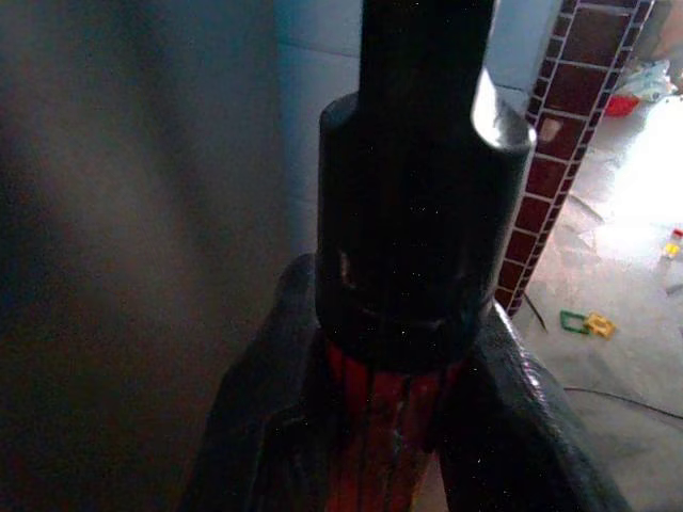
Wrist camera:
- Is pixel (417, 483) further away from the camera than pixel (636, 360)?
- No.
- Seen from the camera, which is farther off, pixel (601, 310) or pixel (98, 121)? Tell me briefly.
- Pixel (601, 310), by depth.
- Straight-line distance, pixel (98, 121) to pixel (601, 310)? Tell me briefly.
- Around 51.0 in.
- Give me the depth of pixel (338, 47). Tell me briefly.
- The depth is 20.4 in.
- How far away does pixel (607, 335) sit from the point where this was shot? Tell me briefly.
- It's about 45.0 in away.
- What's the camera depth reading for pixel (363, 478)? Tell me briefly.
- Pixel (363, 478) sits about 3.0 in away.
